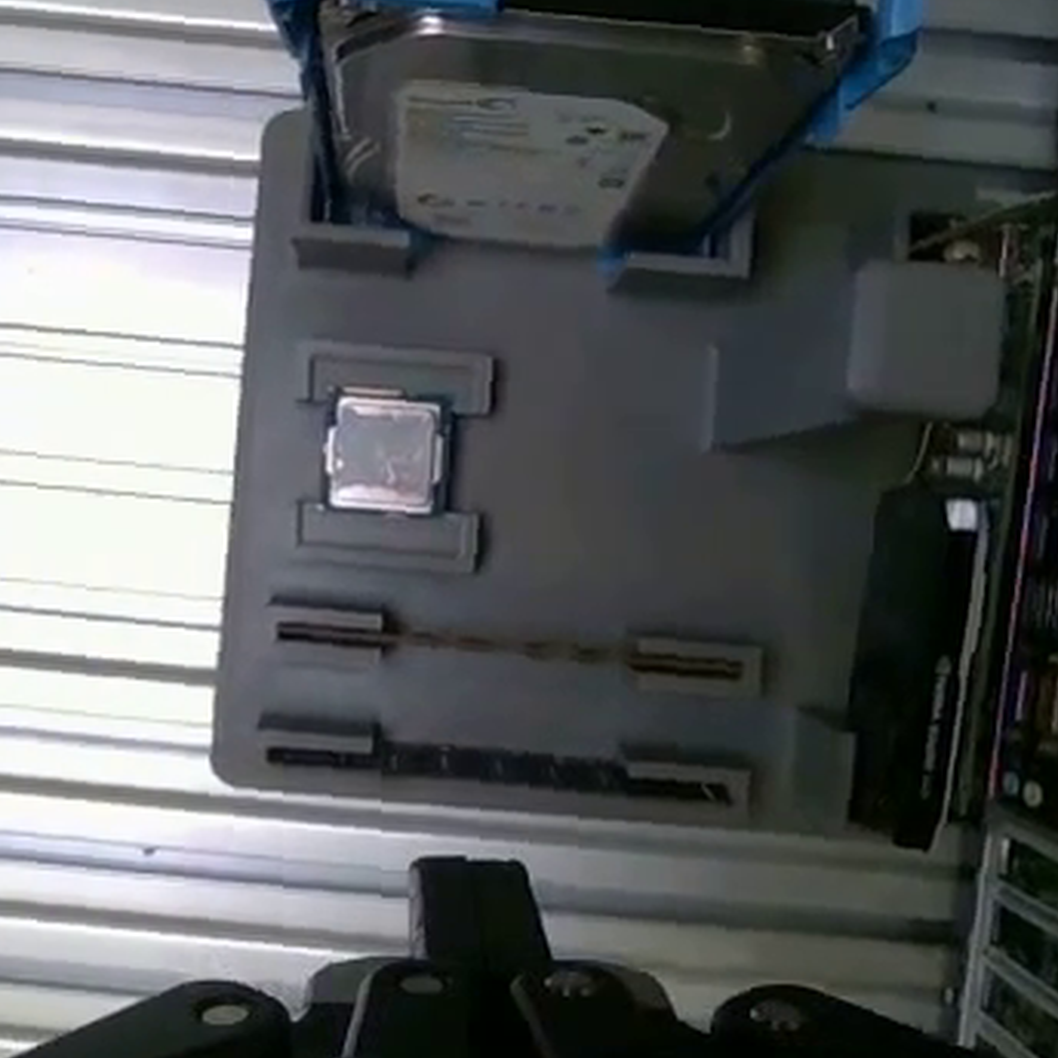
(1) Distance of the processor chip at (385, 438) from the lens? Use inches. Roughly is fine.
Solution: Around 14in.
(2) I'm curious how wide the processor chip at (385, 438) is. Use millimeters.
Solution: Around 34mm.
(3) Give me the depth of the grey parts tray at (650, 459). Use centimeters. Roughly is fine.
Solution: Around 37cm.
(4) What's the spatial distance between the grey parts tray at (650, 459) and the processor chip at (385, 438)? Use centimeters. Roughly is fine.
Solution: Around 8cm.
